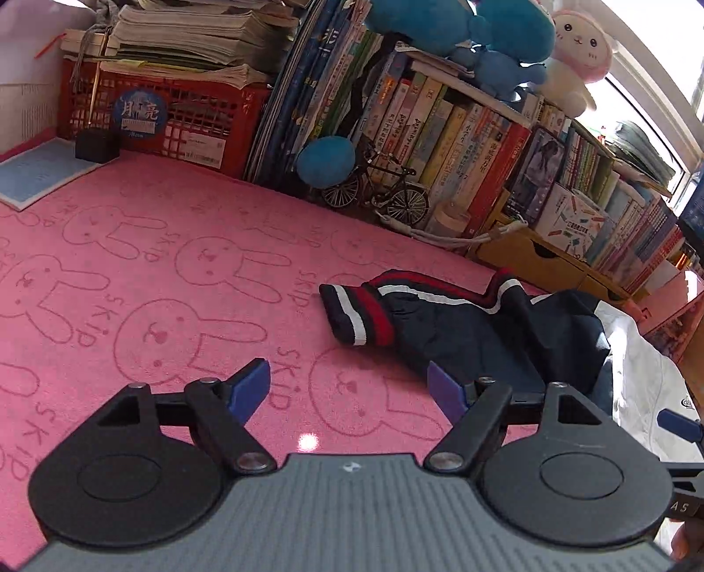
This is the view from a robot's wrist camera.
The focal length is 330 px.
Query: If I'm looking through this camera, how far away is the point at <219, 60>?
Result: about 272mm
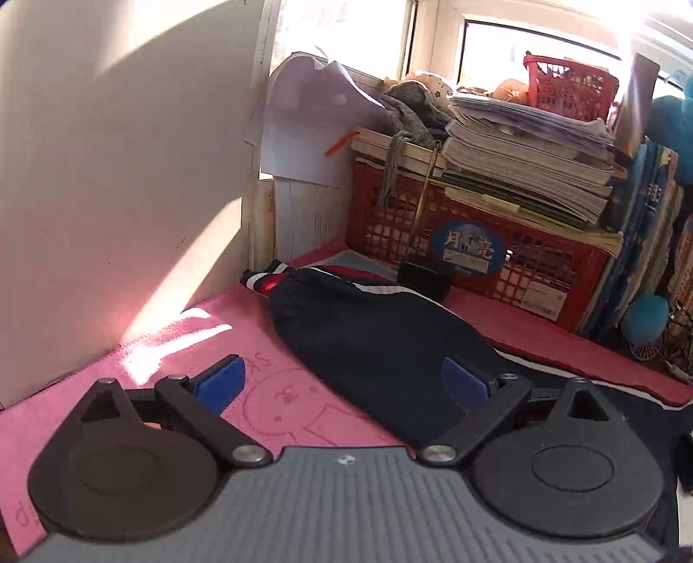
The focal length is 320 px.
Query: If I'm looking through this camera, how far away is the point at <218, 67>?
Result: about 230mm
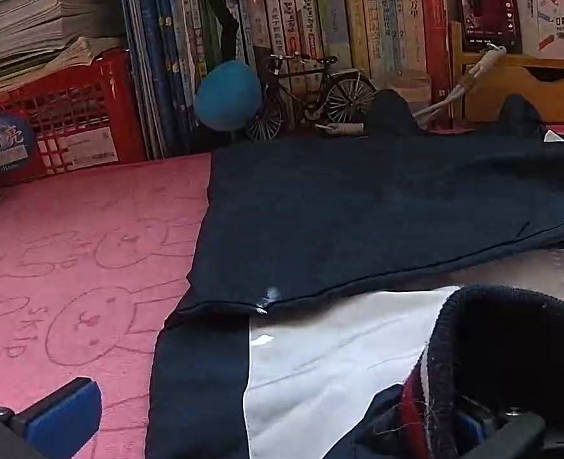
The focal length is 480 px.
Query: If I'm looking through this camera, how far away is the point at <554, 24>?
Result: about 463mm
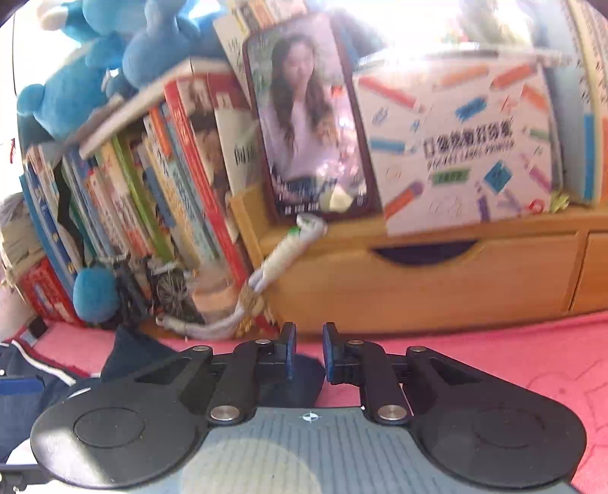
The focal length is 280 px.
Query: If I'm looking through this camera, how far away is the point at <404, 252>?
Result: about 177mm
